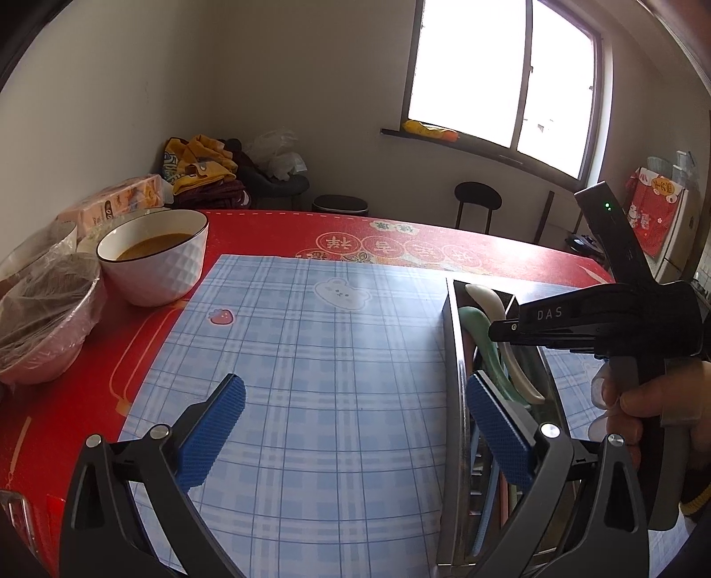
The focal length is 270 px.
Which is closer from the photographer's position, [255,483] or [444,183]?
[255,483]

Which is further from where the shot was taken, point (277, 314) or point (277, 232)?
point (277, 232)

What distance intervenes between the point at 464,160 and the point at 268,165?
88.8 cm

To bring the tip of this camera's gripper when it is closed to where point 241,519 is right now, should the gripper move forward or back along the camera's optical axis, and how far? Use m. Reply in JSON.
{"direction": "back", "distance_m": 0.019}

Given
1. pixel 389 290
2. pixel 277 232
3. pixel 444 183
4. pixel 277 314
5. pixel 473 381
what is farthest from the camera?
pixel 444 183

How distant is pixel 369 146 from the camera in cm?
107.5

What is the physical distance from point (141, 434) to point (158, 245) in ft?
0.805

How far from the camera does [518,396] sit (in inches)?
7.24

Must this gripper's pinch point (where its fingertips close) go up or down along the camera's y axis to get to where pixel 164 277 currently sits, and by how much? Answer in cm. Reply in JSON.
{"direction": "up", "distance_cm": 5.3}

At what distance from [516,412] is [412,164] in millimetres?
1253

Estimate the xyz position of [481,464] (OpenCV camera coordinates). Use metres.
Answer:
(0.093, 0.123, 0.156)

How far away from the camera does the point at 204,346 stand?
0.727ft

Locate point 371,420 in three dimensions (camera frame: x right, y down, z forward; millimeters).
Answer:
(13, 92, 186)

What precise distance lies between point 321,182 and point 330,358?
108.1cm

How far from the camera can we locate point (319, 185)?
45.44 inches

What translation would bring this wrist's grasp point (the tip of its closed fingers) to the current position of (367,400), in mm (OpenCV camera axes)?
(11, 46, 71)

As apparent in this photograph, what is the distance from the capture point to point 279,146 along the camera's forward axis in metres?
0.867

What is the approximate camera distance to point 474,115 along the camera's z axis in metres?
1.105

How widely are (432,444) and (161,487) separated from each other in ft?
0.587

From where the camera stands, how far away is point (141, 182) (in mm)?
427

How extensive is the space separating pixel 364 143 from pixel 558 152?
4.209 feet

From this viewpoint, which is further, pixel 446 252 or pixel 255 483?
pixel 446 252

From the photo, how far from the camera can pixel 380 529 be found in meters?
0.119

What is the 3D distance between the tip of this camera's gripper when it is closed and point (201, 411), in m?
0.075

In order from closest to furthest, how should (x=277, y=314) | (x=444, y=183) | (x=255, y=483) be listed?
(x=255, y=483), (x=277, y=314), (x=444, y=183)

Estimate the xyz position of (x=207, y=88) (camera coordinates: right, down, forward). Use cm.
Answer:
(-60.2, -85.2, 76.2)

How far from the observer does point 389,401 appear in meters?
0.202
